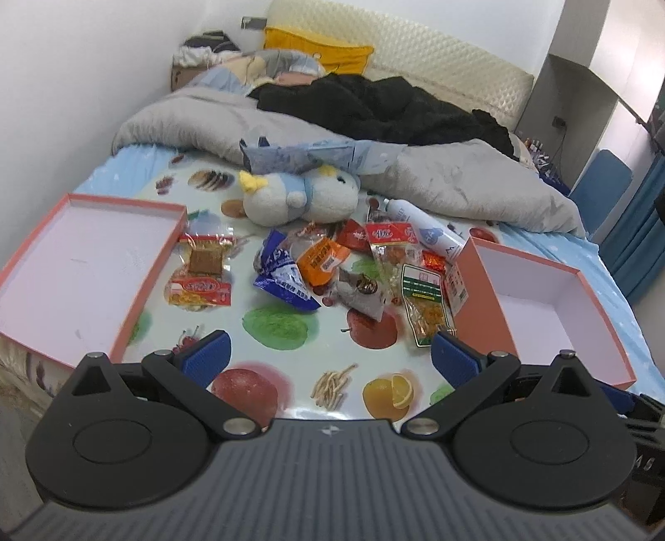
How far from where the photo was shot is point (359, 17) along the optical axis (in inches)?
57.55

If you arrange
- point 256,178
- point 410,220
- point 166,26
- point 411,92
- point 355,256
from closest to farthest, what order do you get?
point 256,178 < point 355,256 < point 410,220 < point 411,92 < point 166,26

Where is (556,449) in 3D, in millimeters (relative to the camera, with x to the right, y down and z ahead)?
(47, 39, 43)

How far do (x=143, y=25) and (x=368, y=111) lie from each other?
4.000ft

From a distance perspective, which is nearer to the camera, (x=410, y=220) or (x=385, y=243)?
(x=385, y=243)

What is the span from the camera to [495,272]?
1.835 feet

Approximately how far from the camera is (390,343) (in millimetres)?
453

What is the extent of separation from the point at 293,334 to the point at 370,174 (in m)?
0.411

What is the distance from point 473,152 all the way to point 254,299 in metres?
0.845

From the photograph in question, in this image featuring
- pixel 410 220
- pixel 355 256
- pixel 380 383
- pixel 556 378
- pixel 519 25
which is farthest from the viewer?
pixel 519 25

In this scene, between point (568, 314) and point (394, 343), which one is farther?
point (568, 314)

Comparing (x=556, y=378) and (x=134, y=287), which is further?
(x=134, y=287)

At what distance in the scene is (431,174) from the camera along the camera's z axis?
789 mm

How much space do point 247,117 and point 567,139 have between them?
2204 millimetres

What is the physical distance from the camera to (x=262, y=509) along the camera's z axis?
0.037 metres

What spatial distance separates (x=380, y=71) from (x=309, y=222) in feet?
5.154

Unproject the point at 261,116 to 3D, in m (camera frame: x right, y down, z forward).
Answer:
(-0.190, -0.391, 0.763)

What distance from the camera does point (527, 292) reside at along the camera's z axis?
591 millimetres

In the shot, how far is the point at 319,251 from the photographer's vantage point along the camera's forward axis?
51.3 centimetres

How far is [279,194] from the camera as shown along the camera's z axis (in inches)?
20.69

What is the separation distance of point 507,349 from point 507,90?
2055 millimetres

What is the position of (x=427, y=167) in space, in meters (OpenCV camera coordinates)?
(0.262, -0.258, 0.801)

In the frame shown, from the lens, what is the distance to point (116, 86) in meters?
0.973
